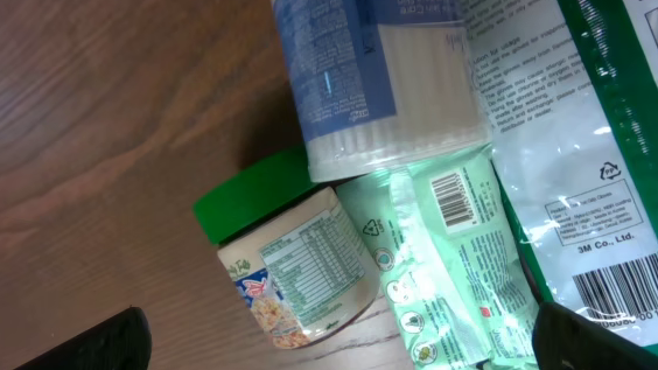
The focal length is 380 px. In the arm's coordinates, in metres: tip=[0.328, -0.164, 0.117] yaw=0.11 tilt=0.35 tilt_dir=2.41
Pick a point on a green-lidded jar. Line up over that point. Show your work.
Green-lidded jar: at (295, 258)
Where the gripper would land: (384, 232)
Error right in the picture ≈ -0.032 m
Error up in the picture ≈ -0.002 m
Picture right, in the arm's axes = (cos(yaw), sin(yaw)) = (cos(0.11), sin(0.11)) = (0.994, 0.110)
Picture up, in the arm's axes = (-sin(yaw), cos(yaw)) = (-0.110, 0.994)
Move = error right × picture right + error up × picture up = -0.032 × (0.994, 0.110) + (-0.002) × (-0.110, 0.994) = (-0.032, -0.006) m
Target = tip + move = (0.328, -0.164) + (-0.032, -0.006) = (0.296, -0.170) m
Length of the move = √((-0.032)² + (-0.006)²) = 0.033 m
Already lined up (within 0.02 m)? 0.033 ≥ 0.02, so no
